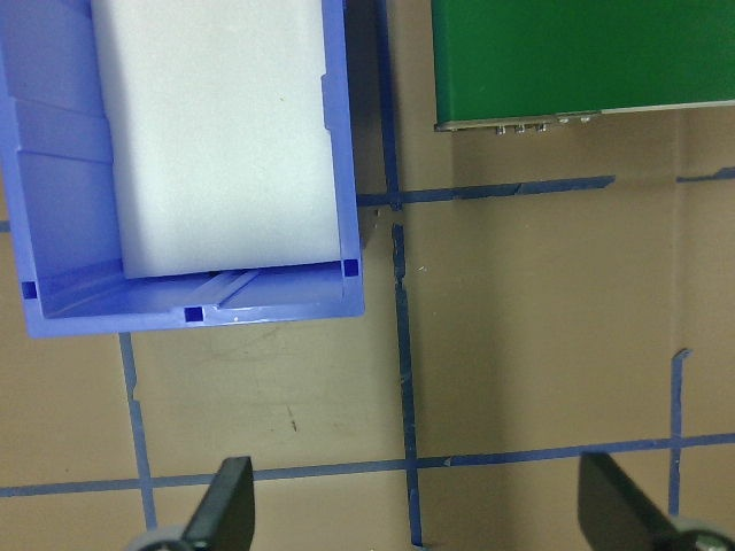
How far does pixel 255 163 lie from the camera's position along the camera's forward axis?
407 mm

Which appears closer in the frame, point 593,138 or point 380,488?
point 593,138

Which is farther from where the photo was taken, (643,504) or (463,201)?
(463,201)

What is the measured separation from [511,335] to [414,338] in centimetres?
8.5

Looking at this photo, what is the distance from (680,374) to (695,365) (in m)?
0.01

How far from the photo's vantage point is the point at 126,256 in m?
0.41

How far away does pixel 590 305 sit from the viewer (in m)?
0.46

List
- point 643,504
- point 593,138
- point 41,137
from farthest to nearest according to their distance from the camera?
point 593,138 → point 41,137 → point 643,504

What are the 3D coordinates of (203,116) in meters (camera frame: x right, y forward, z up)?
(-0.127, 0.402, 0.121)

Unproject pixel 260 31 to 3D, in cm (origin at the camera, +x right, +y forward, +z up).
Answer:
(-8.3, 39.3, 18.1)

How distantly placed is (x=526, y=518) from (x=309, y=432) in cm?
21.7

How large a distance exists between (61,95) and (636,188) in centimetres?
43.9

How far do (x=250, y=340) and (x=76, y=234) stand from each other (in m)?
0.17

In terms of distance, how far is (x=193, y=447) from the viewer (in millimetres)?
480

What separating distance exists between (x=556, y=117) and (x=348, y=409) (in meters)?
0.29

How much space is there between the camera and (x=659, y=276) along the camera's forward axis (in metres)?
0.46

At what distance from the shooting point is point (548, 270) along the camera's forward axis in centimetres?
45.5

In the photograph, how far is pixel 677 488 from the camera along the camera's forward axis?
487 mm

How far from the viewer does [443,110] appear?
0.37 m

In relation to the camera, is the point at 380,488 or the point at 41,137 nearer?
the point at 41,137

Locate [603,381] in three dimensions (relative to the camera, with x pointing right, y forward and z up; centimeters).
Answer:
(20.5, 47.1, -9.4)

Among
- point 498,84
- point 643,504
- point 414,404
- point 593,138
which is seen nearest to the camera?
point 643,504

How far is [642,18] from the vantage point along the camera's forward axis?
35.6 cm
